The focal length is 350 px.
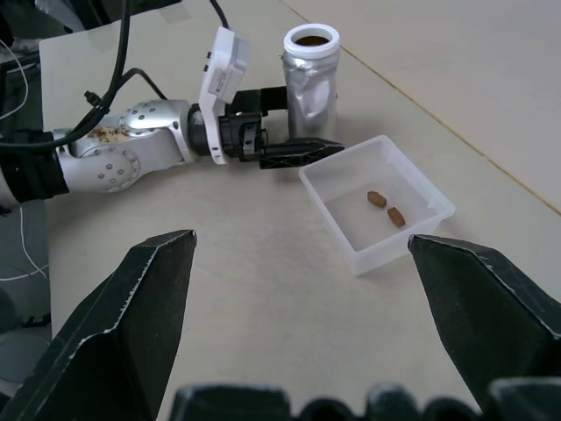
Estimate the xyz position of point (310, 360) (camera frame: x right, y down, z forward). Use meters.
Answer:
(0.022, 0.099, 0.226)

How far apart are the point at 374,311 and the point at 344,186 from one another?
11.3 centimetres

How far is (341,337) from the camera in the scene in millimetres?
233

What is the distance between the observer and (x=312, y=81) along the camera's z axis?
0.954ft

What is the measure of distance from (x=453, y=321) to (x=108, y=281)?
77 millimetres

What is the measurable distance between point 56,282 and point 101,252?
4.2 cm

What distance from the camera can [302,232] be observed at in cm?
29.0

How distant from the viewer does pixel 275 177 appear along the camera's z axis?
0.329 meters

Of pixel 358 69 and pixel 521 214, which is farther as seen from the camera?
pixel 358 69

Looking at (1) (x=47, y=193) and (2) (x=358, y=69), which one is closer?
(1) (x=47, y=193)

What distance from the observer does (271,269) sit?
0.272 m

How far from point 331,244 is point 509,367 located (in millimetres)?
216

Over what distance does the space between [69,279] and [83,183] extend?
0.084m

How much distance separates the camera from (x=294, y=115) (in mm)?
325

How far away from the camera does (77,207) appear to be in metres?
0.335

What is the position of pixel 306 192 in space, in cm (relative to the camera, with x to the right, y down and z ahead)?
(2.7, -1.6, 31.5)

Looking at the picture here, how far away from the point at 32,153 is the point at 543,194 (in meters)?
0.422

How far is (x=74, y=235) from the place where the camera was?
12.39 inches

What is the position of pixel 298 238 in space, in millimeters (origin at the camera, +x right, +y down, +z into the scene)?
(18, 23, 287)

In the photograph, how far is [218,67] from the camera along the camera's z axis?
0.270 metres

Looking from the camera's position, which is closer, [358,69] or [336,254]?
[336,254]
